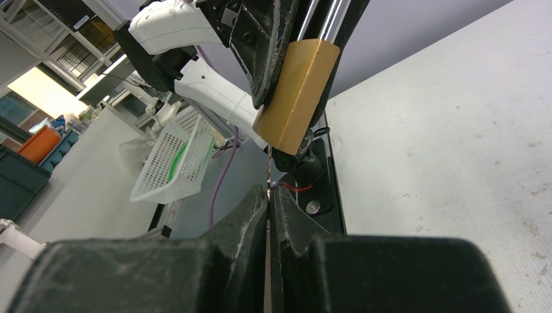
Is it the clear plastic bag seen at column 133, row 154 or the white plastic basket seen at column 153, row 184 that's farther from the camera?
the clear plastic bag
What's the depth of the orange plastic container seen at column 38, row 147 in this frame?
about 2147 mm
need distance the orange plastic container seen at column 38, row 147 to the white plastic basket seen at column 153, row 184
about 1870 mm
